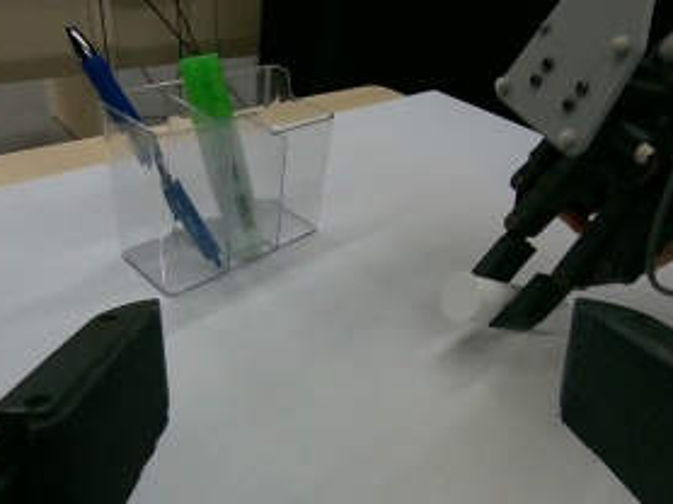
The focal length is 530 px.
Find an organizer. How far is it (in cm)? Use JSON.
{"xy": [269, 144], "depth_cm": 29.9}
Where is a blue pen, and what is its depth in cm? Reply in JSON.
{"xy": [95, 66], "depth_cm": 26.2}
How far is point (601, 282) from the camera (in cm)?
24.6
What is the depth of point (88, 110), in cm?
177.8
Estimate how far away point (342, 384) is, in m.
0.27
